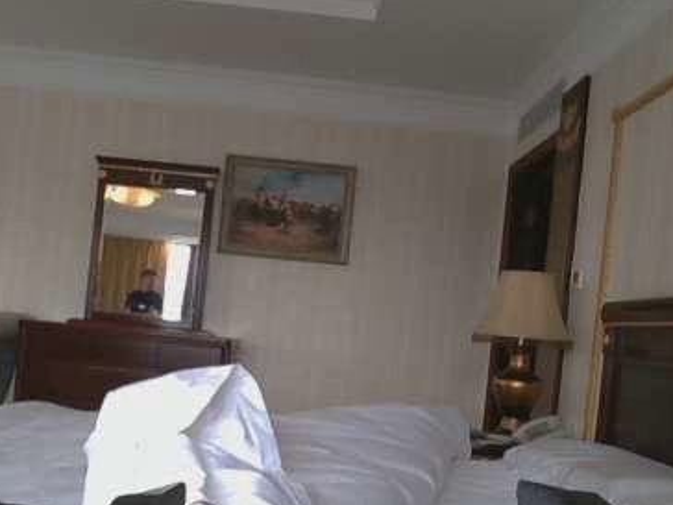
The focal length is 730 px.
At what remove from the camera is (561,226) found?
3.47 metres

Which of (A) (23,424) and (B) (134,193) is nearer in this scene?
(A) (23,424)

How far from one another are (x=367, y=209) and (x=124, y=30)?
1671 millimetres

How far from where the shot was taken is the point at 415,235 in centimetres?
445.5

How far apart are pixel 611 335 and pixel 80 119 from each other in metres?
3.25

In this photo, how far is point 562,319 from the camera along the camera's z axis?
10.279 ft

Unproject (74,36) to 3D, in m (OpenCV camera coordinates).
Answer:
(-1.451, -1.188, 4.119)

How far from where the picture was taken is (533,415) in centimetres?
333.9

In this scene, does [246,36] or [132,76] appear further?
[132,76]

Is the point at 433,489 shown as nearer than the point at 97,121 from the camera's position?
Yes

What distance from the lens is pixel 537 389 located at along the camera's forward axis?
3.09 metres

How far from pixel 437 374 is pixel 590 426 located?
62.66 inches

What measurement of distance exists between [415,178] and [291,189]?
2.459 ft

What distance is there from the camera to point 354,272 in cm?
441.1

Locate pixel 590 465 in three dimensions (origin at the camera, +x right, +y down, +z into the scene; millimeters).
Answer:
(707, 594, 2001)

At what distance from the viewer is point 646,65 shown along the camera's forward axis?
2.85 m

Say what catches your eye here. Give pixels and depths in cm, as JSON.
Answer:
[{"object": "duvet", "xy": [191, 452], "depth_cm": 93.1}]

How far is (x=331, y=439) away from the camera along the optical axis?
143.3 centimetres
